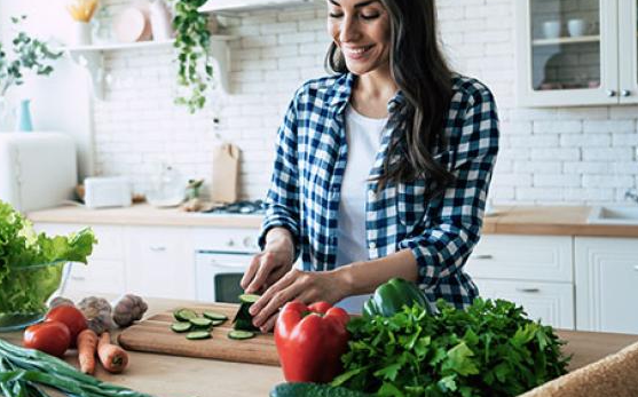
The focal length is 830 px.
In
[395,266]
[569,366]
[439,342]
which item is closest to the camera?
[439,342]

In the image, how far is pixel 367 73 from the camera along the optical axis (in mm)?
2257

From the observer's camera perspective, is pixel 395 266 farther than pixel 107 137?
No

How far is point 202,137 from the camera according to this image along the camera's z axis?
16.6 ft

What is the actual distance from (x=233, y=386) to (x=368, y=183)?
2.57 ft

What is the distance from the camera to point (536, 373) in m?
1.42

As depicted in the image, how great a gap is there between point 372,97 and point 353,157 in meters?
0.18

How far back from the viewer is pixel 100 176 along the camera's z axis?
5.41m

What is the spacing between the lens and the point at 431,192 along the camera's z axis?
7.02 feet

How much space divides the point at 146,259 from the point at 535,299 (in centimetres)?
207

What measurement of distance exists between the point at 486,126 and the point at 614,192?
7.79ft

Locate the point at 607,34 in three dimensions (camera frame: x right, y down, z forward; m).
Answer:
(1.32, -0.75, 3.85)

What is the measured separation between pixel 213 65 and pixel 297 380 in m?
3.60

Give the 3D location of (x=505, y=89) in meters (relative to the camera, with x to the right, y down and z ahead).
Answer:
(0.97, -0.57, 4.34)

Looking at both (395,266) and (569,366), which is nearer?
(569,366)

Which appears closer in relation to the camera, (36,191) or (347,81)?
(347,81)

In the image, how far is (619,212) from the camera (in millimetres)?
4133

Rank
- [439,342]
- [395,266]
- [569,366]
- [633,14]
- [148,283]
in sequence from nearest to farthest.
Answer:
[439,342]
[569,366]
[395,266]
[633,14]
[148,283]

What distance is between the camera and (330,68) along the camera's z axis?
2449 millimetres

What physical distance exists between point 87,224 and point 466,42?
232cm

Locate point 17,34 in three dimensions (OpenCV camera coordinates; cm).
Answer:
(-202, -110, 545)

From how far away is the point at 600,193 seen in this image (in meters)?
4.25

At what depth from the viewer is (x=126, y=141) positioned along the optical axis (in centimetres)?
529
